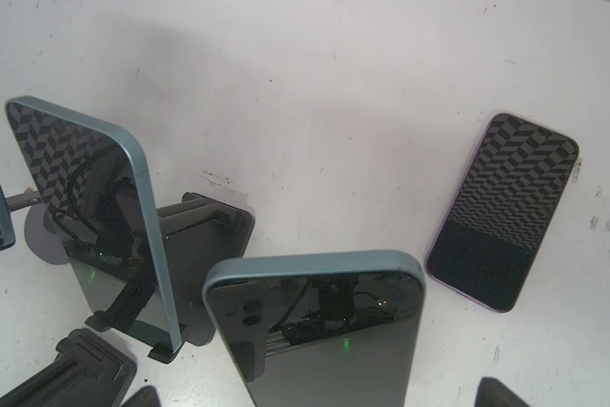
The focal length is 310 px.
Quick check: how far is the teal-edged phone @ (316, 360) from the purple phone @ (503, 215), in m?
0.211 m.
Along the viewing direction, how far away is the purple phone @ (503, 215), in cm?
24.9 cm.
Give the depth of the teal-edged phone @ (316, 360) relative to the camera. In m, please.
0.120 m.
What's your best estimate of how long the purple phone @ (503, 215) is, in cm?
15.0 cm.
